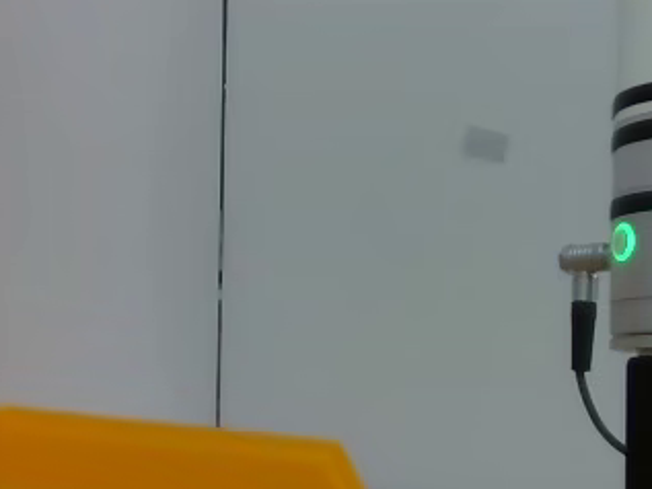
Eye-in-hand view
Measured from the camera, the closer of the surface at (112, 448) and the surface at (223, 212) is the surface at (112, 448).
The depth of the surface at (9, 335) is 70.4 cm.
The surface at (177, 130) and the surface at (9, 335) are 23.1 cm apart.
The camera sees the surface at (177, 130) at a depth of 87.8 cm.
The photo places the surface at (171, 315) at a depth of 87.9 cm.
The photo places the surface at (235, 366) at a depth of 93.9 cm.
